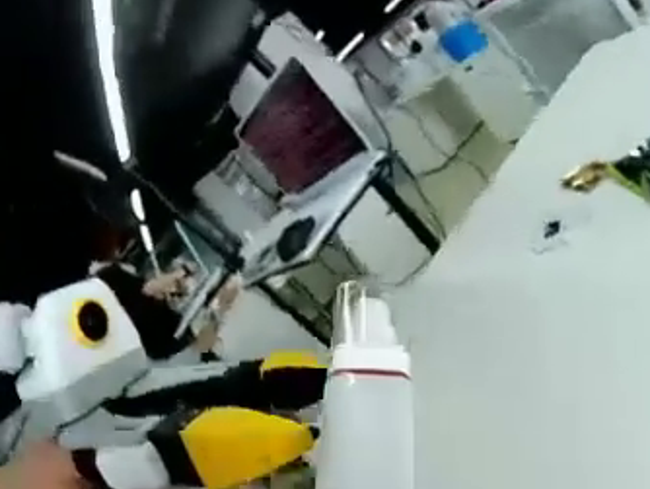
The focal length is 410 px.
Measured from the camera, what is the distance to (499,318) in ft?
1.173

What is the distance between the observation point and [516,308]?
347 mm

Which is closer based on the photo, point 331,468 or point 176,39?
point 331,468

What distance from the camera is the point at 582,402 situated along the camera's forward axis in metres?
0.216

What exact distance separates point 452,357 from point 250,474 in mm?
282

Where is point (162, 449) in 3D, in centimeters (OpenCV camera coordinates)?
(-6.5, 7.5, 13.5)

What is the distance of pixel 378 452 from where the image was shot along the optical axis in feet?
0.327

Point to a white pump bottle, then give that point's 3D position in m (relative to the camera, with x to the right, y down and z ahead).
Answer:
[361, 482], at (0.009, 0.061, 0.094)

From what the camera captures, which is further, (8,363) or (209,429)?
(8,363)

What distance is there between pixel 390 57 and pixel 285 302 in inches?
190.45

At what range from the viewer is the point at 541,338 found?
0.962 ft

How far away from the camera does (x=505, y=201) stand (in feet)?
1.756

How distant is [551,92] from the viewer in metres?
1.105

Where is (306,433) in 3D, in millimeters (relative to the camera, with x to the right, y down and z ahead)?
(-7, 64, 129)

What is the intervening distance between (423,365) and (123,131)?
4015mm

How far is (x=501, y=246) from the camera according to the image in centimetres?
45.2

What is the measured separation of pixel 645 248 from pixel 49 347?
0.416 meters

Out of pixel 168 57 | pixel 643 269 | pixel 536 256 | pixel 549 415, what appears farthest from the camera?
pixel 168 57
